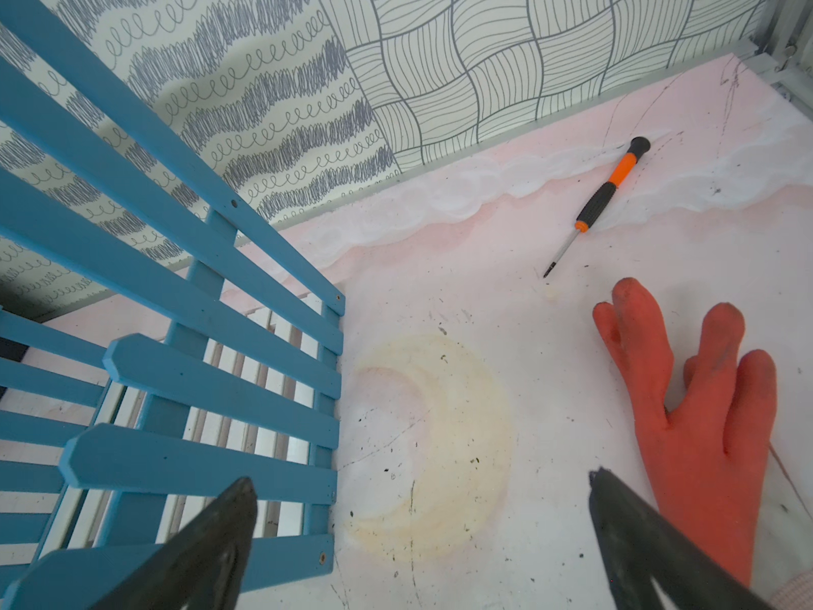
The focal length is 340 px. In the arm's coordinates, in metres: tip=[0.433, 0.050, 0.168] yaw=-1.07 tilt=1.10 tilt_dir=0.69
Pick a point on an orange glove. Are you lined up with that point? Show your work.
Orange glove: pixel (702, 443)
Spot straight below the gripper: (503, 527)
Error right in the picture ≈ 0.109 m
Error up in the picture ≈ 0.031 m
Picture right, in the arm's axes = (cos(yaw), sin(yaw)) = (cos(-1.07), sin(-1.07)) = (0.480, -0.877)
Picture up, in the arm's axes = (-sin(yaw), cos(yaw)) = (0.877, 0.480)
Move = error right * picture right + error up * picture up = 0.109 * (0.480, -0.877) + 0.031 * (0.877, 0.480) = (0.080, -0.081) m
New position = tip + move = (0.433, 0.050) + (0.080, -0.081) = (0.513, -0.031) m
Distance to move = sqrt(0.080^2 + (-0.081)^2) = 0.114 m
Lined up (within 0.02 m)? 0.114 >= 0.02, so no
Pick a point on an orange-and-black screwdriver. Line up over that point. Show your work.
Orange-and-black screwdriver: pixel (601, 197)
Spot straight below the gripper: (503, 527)
Error right in the picture ≈ 0.112 m
Error up in the picture ≈ 0.212 m
Picture right, in the arm's axes = (cos(yaw), sin(yaw)) = (cos(-1.07), sin(-1.07)) = (0.480, -0.877)
Picture up, in the arm's axes = (-sin(yaw), cos(yaw)) = (0.877, 0.480)
Move = error right * picture right + error up * picture up = 0.112 * (0.480, -0.877) + 0.212 * (0.877, 0.480) = (0.240, 0.004) m
New position = tip + move = (0.433, 0.050) + (0.240, 0.004) = (0.673, 0.054) m
Distance to move = sqrt(0.240^2 + 0.004^2) = 0.240 m
Lined up before moving (within 0.02 m)? 0.240 >= 0.02, so no
